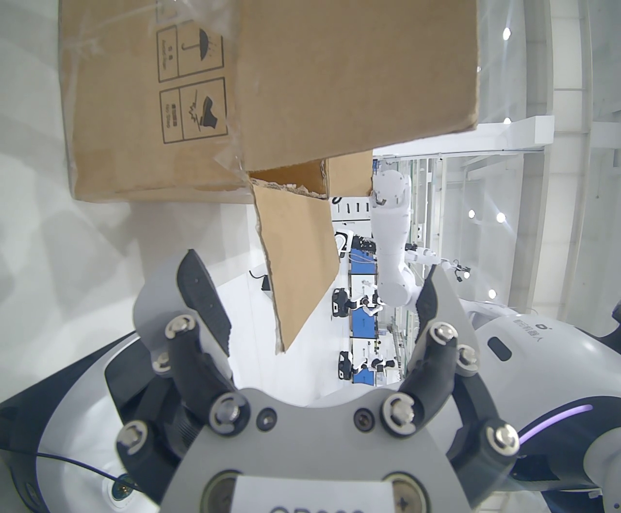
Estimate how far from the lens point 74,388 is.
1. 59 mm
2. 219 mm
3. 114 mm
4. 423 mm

4.

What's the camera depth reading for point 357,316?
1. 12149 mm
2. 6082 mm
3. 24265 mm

2.

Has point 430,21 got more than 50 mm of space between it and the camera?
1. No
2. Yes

2.

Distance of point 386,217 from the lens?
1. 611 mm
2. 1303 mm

1.

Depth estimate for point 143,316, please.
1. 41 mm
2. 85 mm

2.

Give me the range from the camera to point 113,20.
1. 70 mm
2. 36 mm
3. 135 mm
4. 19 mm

3.

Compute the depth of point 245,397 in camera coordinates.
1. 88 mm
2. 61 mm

2.

